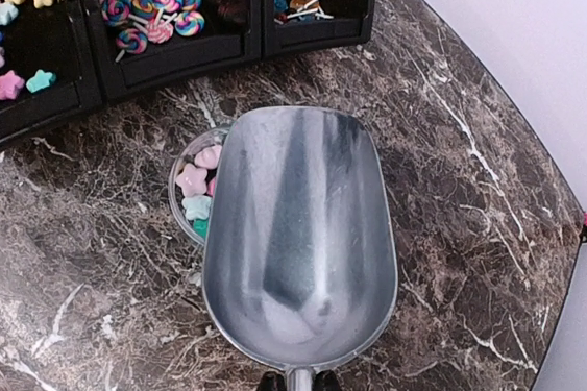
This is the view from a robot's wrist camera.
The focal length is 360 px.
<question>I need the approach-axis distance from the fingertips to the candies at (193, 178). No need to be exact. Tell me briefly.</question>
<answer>17 cm from the fingertips.</answer>
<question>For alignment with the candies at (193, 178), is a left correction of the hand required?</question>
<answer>Yes</answer>
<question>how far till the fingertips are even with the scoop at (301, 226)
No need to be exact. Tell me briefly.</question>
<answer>Roughly 5 cm ahead of the tips.</answer>
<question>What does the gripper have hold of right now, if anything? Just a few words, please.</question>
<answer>A metal scoop's handle</answer>
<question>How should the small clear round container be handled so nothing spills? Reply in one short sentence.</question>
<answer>Keep it level and hold it gently by its sides so the star-shaped pieces stay inside.</answer>
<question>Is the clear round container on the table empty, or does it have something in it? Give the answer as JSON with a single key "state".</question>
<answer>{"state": "has something in it"}</answer>
